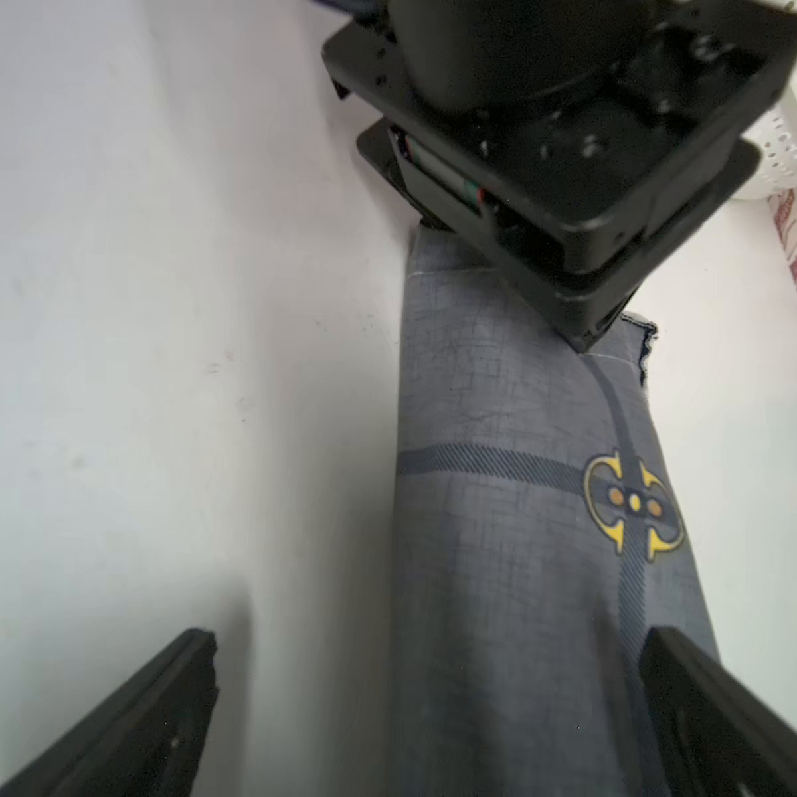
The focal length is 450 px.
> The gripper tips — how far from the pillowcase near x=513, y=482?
1.9 inches
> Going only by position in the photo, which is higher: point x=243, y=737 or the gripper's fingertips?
the gripper's fingertips
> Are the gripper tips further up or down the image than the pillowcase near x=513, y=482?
down
